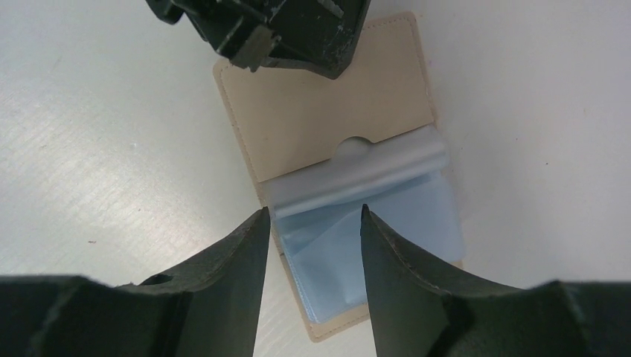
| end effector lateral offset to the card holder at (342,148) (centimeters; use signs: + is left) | -1.4 |
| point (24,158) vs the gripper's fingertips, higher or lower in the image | higher |
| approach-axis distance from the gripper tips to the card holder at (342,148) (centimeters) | 3.6 |
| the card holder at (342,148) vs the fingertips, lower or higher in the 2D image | higher |
